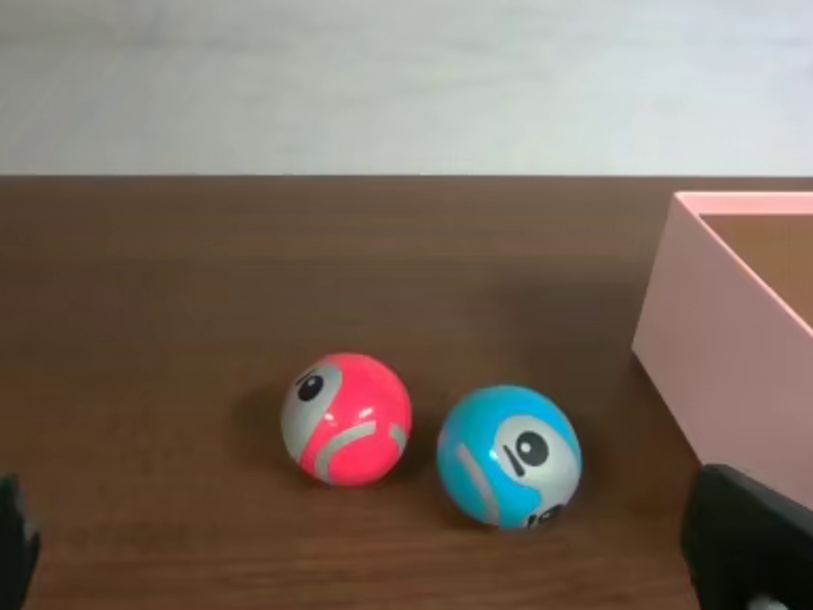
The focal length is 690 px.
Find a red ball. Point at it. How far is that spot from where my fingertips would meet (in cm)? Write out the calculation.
Where the fingertips would meet: at (359, 505), depth ≈ 9.5 cm
Red ball: at (345, 418), depth ≈ 28.2 cm
Forward = object depth − fingertip depth = 28.2 − 9.5 = 18.7 cm
Right of the fingertips ≈ -0.8 cm
Down from the fingertips ≈ 3.0 cm
Total distance = √(forward² + right² + down²) = √(18.7² + (-0.8)² + 3.0²) = 19.0 cm
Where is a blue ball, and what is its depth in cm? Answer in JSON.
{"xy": [509, 456], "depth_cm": 26.6}
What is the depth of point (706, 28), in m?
0.573
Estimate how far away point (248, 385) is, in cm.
37.1
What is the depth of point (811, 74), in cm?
59.6
